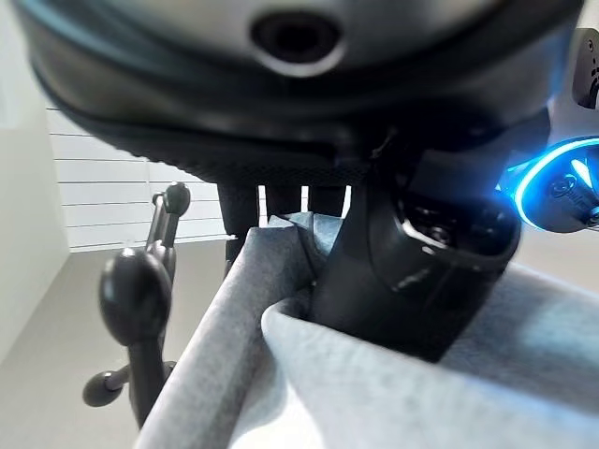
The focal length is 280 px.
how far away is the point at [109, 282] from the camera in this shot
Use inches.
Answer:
It's about 3.1 inches away.
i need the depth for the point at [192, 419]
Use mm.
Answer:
Approximately 65 millimetres.
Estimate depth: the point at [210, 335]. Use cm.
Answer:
It's roughly 7.6 centimetres from the lens.
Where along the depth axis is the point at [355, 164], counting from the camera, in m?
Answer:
I'd estimate 0.063 metres.
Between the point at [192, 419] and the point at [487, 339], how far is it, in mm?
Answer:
Just about 69 millimetres.
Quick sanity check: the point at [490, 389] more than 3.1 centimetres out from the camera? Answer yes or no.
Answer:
Yes
